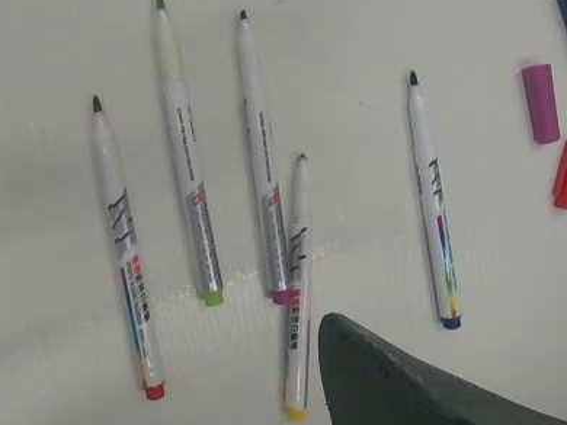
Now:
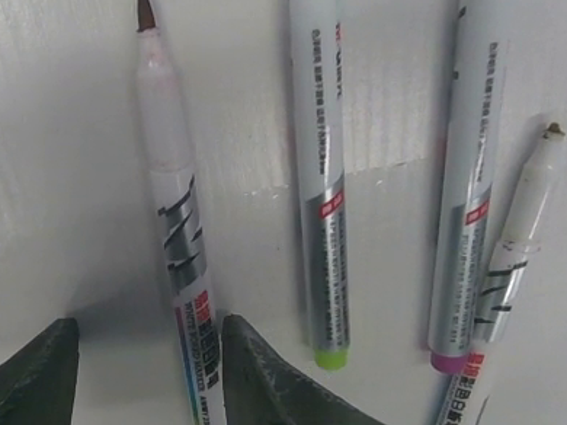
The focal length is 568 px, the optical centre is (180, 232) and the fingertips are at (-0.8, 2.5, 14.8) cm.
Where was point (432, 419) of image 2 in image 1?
[282, 341]
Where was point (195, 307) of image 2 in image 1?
[132, 264]
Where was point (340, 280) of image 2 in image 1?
[211, 243]
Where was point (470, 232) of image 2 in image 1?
[272, 210]
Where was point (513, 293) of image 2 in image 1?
[305, 247]
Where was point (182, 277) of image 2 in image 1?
[123, 246]
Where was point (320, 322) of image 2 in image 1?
[204, 271]
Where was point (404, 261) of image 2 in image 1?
[244, 235]
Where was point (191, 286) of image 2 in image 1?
[128, 251]
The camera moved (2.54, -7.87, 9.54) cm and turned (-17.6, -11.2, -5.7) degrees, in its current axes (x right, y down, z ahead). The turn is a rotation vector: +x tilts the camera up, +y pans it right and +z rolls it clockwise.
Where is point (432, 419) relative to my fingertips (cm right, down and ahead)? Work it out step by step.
In image 1: (282, 341)
Lens distortion: small
Corrected for the turn = (282, 341) rotated by (17.6, 11.2, 5.7) degrees = (397, 182)
Disparity in y = 182 - 419 = -237 px
Pixels from centre = 182 - 232 = -50 px
Depth = (focal length * move down - pixels from centre * move ahead) / disparity = (568 * (-7.87) - (-50) * 9.54) / (-237) = (-4470.16 - (-477)) / (-237) = -3993.16 / (-237) = 16.8 cm
Right of the camera = (x - centre x) * depth / focal length = (432 - 180) * 16.8 / 568 = 7.5 cm
Down from the camera = (y - centre y) * depth / focal length = (419 - 232) * 16.8 / 568 = 5.5 cm
From the fingertips = (right, down, depth) - fingertips = (7.5, 5.5, 16.8) - (-0.8, 2.5, 14.8) = (8.3, 3.0, 2.0) cm
Would closing now pinch that exact spot? no
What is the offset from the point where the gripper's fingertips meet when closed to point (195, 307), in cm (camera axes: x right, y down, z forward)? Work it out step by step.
In image 1: (132, 264)
Lens distortion: small
Corrected for the turn = (132, 264) rotated by (17.6, 11.2, 5.7) degrees = (250, 87)
Disparity in y = 87 - 307 = -220 px
Pixels from centre = 87 - 232 = -145 px
Depth = (focal length * move down - pixels from centre * move ahead) / disparity = (568 * (-7.87) - (-145) * 9.54) / (-220) = (-4470.16 - (-1383.3)) / (-220) = -3086.86 / (-220) = 14.0 cm
Right of the camera = (x - centre x) * depth / focal length = (195 - 180) * 14.0 / 568 = 0.4 cm
Down from the camera = (y - centre y) * depth / focal length = (307 - 232) * 14.0 / 568 = 1.8 cm
From the fingertips = (right, down, depth) - fingertips = (0.4, 1.8, 14.0) - (-0.8, 2.5, 14.8) = (1.2, -0.7, -0.8) cm
Would closing now pinch that exact spot? maybe
